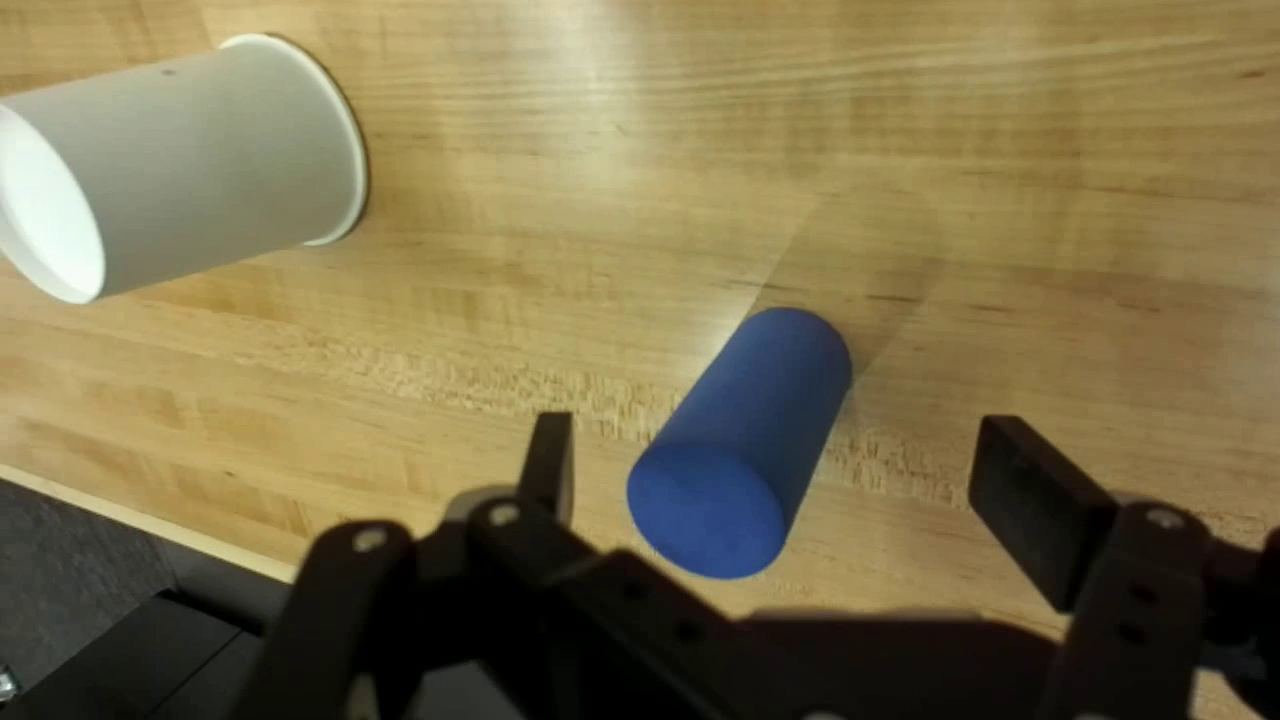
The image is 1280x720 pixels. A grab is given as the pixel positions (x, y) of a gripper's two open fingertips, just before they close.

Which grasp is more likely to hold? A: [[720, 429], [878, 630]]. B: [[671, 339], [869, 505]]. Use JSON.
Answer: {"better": "B", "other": "finger_hits_object"}

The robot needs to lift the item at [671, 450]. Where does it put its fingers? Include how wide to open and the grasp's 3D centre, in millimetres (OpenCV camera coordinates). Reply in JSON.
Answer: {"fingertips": [[646, 378], [853, 507]], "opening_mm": 59, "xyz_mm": [26, 20, 181]}

